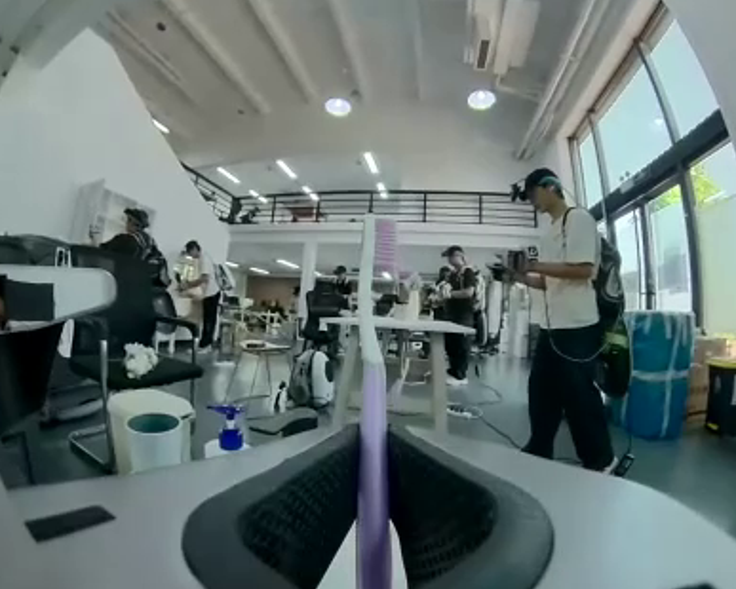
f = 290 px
<question>With point [210, 57] as zero, what's the depth of point [232, 95]?
A) 0.6 m
B) 0.1 m
C) 0.3 m
D) 1.2 m</question>
<answer>D)</answer>
<question>Does the camera see point [445, 103] from a shorter distance than point [531, 97]?
A) Yes
B) No</question>
<answer>B)</answer>
<question>How far off is point [449, 59] from whoever took this picture?
A) 3.9 m
B) 7.7 m
C) 2.0 m
D) 1.0 m</question>
<answer>A)</answer>
<question>point [463, 88] further than 7 m from cam
A) Yes
B) No</question>
<answer>B)</answer>
